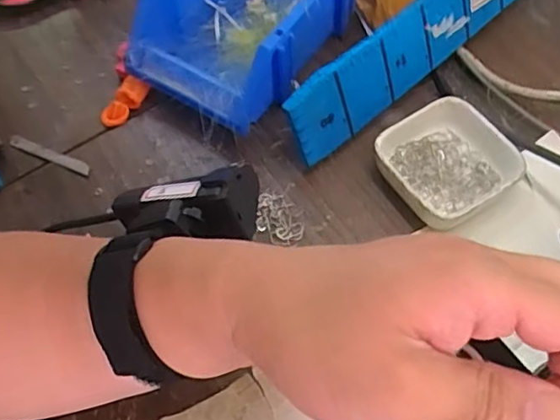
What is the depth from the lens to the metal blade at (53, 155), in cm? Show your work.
Edges: (9, 140), (89, 172)
Physical size parallel to the image plane ≈ 7.0 cm
Apparent size = √((89 − 9)² + (172 − 140)²) = 86 px
Focal length ≈ 600 px
Distance from the camera = focal length × physical size ÷ apparent size = 600 × 7.0 ÷ 86 = 48.8 cm
